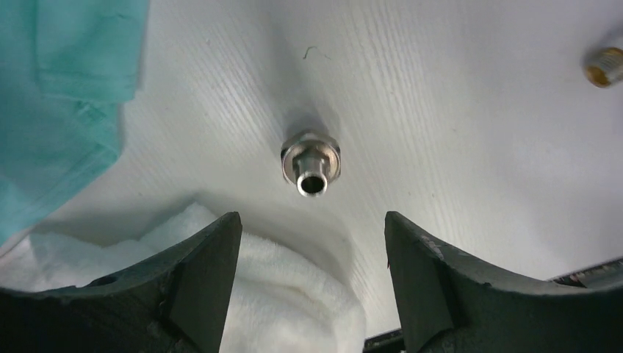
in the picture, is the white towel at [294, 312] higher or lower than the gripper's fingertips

In the picture, the white towel at [294, 312] appears lower than the gripper's fingertips.

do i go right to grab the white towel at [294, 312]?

No.

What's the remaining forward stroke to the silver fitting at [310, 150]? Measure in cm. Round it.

Still 6 cm.

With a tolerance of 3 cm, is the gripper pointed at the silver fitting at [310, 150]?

Yes.

